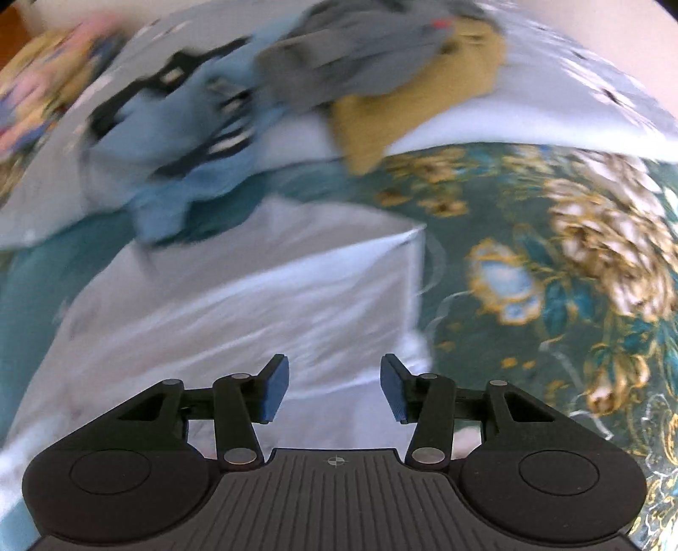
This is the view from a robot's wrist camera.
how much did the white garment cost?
Can't tell from the photo.
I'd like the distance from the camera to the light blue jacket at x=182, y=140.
roughly 24.7 centimetres
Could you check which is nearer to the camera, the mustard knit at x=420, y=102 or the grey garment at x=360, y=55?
the grey garment
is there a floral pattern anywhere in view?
Yes, there are flowers printed on the bedding.
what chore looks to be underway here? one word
Folding
